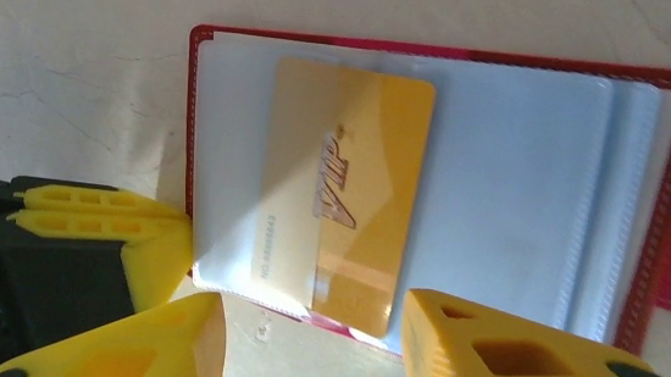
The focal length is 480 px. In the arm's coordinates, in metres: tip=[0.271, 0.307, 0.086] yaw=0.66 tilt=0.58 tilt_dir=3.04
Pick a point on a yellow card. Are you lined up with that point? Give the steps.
Yellow card: at (349, 128)
Where the gripper would land: (397, 235)
Gap right in the image ≈ -0.015 m
Gap up in the image ≈ 0.033 m
Image right, in the arm's axes = (cos(yaw), sin(yaw)) = (cos(0.66), sin(0.66)) = (0.790, 0.613)
Image up, in the arm's axes = (-sin(yaw), cos(yaw)) = (-0.613, 0.790)
Move = gap right * image right + gap up * image up = -0.015 * (0.790, 0.613) + 0.033 * (-0.613, 0.790) = (-0.032, 0.017) m
New position = tip + move = (0.271, 0.307) + (-0.032, 0.017) = (0.239, 0.324) m
Length of the move = sqrt((-0.032)^2 + 0.017^2) = 0.036 m
Lined up (within 0.02 m)? 0.036 >= 0.02, so no
